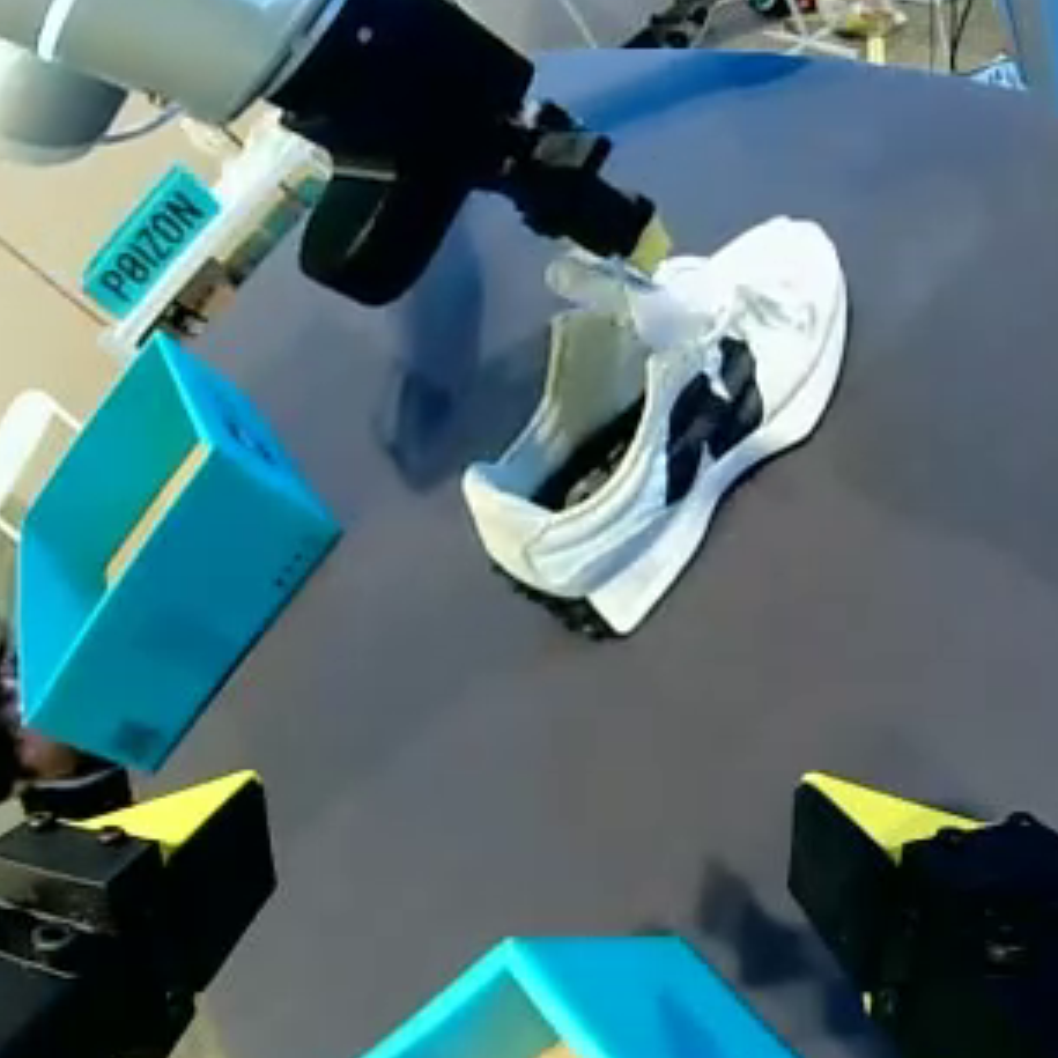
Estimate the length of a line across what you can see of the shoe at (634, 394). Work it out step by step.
Real size ≈ 13.7 cm
Endpoints: (549, 358), (772, 453)
Apparent size = sqrt((772 - 549)^2 + (453 - 358)^2) = 242 px
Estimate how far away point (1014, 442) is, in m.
0.333
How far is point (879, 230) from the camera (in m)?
0.450
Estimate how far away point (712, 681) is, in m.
0.369
